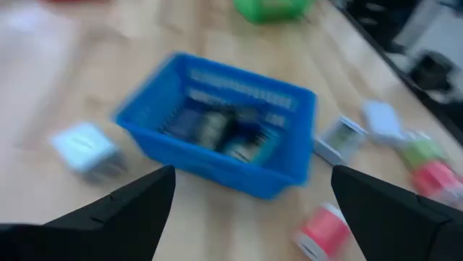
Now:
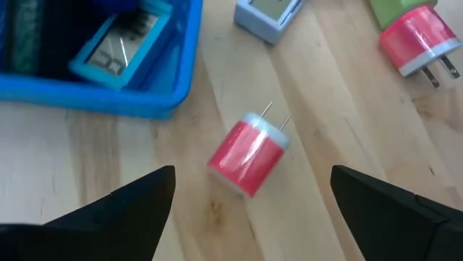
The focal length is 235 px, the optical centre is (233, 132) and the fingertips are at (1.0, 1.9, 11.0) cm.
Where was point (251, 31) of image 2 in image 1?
[323, 158]
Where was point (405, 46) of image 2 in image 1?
[429, 183]
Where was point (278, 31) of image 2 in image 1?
[342, 160]
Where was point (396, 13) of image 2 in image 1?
[421, 163]
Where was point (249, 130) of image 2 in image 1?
[330, 214]
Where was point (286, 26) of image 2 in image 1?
[346, 158]
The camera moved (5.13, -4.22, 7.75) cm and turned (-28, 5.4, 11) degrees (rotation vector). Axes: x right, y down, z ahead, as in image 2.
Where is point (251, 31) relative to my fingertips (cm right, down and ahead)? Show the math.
Match in image 1: (323, 158)
Lens distortion: small
Corrected for the turn = (323, 158) rotated by (28, -5.4, -11) degrees = (297, 23)
Shift in x = 297 - 251 = 46 px
Pixels from centre = 297 - 233 = 64 px
Depth = (focal length * move right - pixels from centre * move ahead) / shift = (235 * 5.13 - 64 * 7.75) / 46 = (1205.55 - 496) / 46 = 709.55 / 46 = 15.4 cm
Right of the camera = (x - centre x) * depth / focal length = (251 - 233) * 15.4 / 235 = 1.2 cm
Down from the camera = (y - centre y) * depth / focal length = (31 - 132) * 15.4 / 235 = -6.6 cm
Offset = (right, down, depth) - fingertips = (1.2, -6.6, 15.4) - (1.0, 1.9, 11.0) = (0.2, -8.5, 4.4) cm
Between the fingers? no
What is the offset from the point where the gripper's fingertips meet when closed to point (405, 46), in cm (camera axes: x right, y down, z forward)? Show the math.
Match in image 1: (429, 183)
Lens distortion: small, but the parallax is too slight for a reliable depth
Depth ~ 15.4 cm
Right of the camera = (x - centre x) * depth / focal length = (405 - 233) * 15.4 / 235 = 11.3 cm
Down from the camera = (y - centre y) * depth / focal length = (46 - 132) * 15.4 / 235 = -5.6 cm
Offset = (right, down, depth) - fingertips = (11.3, -5.6, 15.4) - (1.0, 1.9, 11.0) = (10.3, -7.5, 4.4) cm
Between the fingers? no
